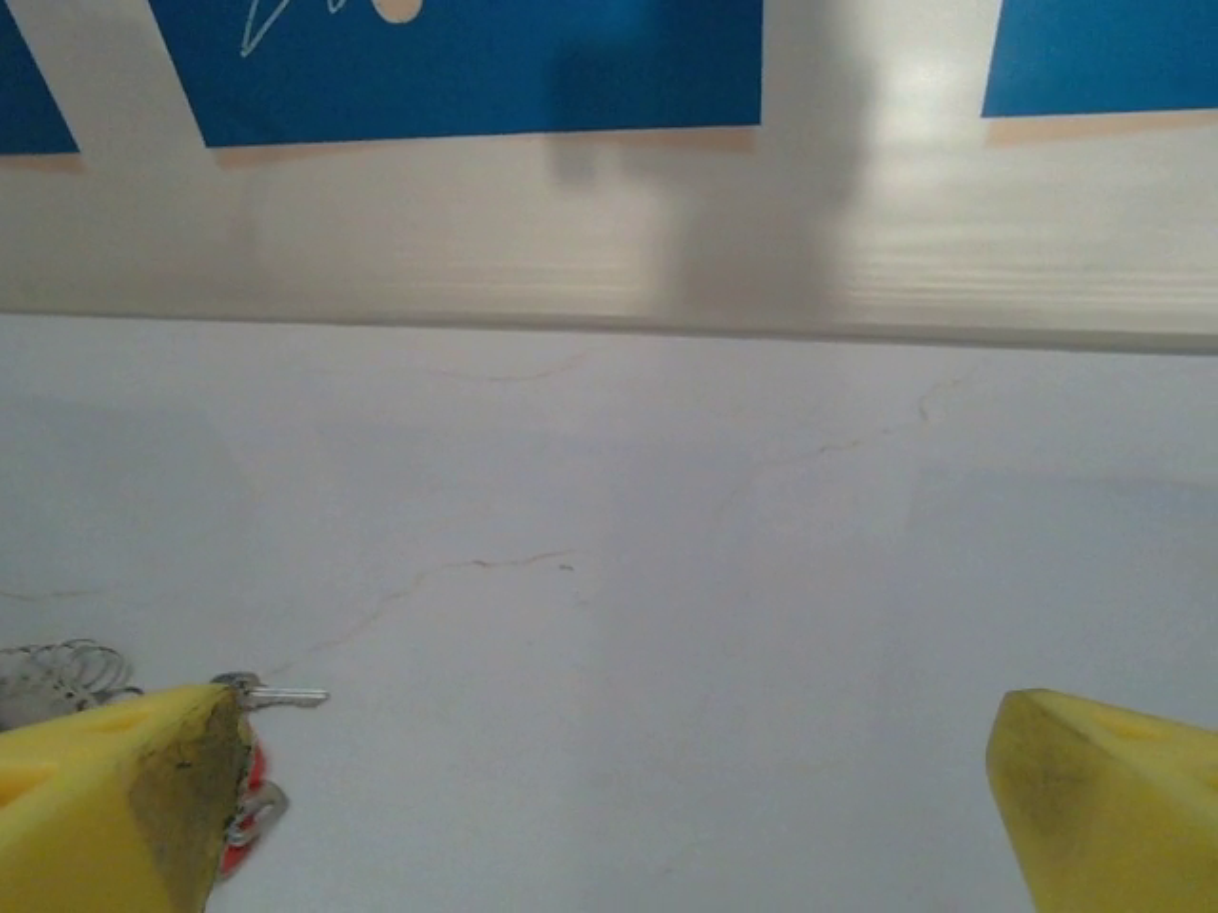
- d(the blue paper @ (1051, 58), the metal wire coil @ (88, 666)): 56.4 cm
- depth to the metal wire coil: 32.3 cm
